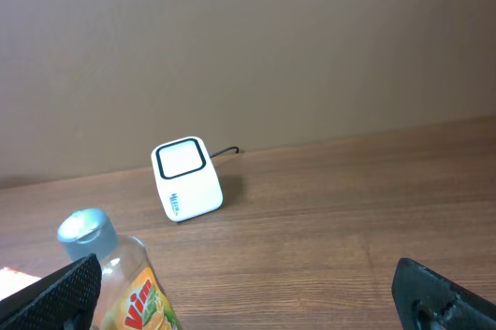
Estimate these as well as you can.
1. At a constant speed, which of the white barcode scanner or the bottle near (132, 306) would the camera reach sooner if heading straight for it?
the bottle
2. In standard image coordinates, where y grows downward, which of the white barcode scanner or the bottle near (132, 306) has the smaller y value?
the white barcode scanner
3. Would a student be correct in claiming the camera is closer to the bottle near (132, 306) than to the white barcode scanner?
yes
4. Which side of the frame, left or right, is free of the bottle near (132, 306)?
right
